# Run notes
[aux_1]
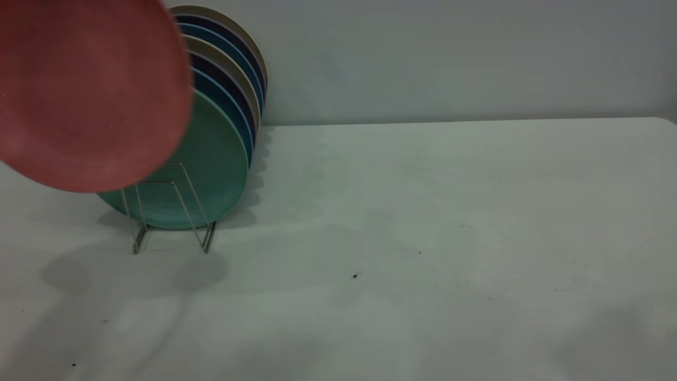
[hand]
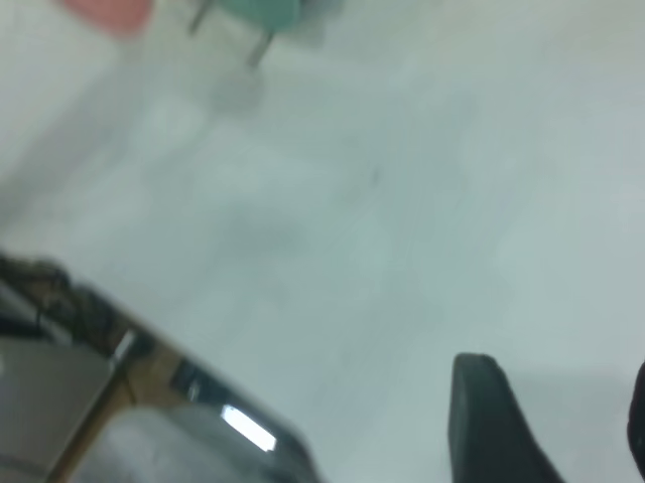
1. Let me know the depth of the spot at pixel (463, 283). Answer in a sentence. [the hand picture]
The camera is separated from the spot at pixel (463, 283) by 21.2 inches.
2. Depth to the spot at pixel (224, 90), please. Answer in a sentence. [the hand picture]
The range from the camera to the spot at pixel (224, 90) is 25.3 inches.
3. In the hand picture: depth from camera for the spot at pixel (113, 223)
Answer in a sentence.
The spot at pixel (113, 223) sits 25.2 inches from the camera.
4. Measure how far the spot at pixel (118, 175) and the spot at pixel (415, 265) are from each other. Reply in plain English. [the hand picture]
Straight-line distance, the spot at pixel (118, 175) to the spot at pixel (415, 265): 12.9 inches.
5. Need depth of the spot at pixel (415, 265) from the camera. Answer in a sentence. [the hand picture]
From the look of it, the spot at pixel (415, 265) is 21.7 inches from the camera.
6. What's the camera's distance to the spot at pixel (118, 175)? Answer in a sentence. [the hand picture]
The camera sees the spot at pixel (118, 175) at a depth of 25.6 inches.
